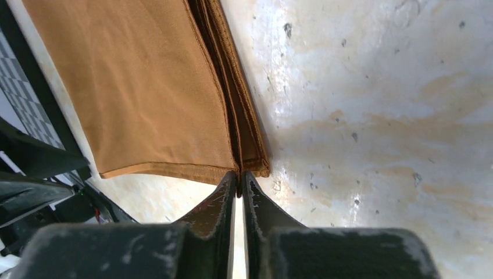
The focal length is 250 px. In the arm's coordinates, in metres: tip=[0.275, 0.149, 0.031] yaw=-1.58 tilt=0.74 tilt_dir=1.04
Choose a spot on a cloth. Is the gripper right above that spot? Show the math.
Cloth: at (142, 53)
Going straight down, the gripper lands at: (255, 164)
Gap right in the picture ≈ -0.102 m
Gap up in the picture ≈ 0.056 m
Picture right, in the arm's axes = (cos(yaw), sin(yaw)) = (cos(-1.58), sin(-1.58)) = (-0.009, -1.000)
Picture up, in the arm's axes = (-sin(yaw), cos(yaw)) = (1.000, -0.009)
Move = gap right * picture right + gap up * picture up = -0.102 * (-0.009, -1.000) + 0.056 * (1.000, -0.009) = (0.057, 0.101) m
Goal = tip + move = (0.275, 0.149) + (0.057, 0.101) = (0.332, 0.250) m
Length of the move = sqrt(0.057^2 + 0.101^2) = 0.116 m
Lined up (within 0.02 m)? 0.116 >= 0.02, so no
